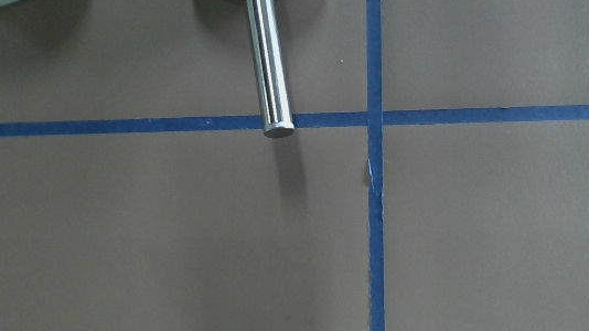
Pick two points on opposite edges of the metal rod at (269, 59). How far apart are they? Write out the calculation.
Physical size ≈ 1.7 cm
Endpoints: (254, 62), (281, 58)
Size in the image = √((281 - 254)² + (62 - 58)²) = 27 px
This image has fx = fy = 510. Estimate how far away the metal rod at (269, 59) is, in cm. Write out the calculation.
Distance = focal length · physical size / size in the image = 510 · 1.7 / 27 = 32.1 cm
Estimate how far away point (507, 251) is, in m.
0.348
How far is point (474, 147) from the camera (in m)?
0.351
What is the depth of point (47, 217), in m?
0.370
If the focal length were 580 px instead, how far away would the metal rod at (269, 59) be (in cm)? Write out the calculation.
Distance = focal length · physical size / size in the image = 580 · 1.7 / 27 = 36.5 cm
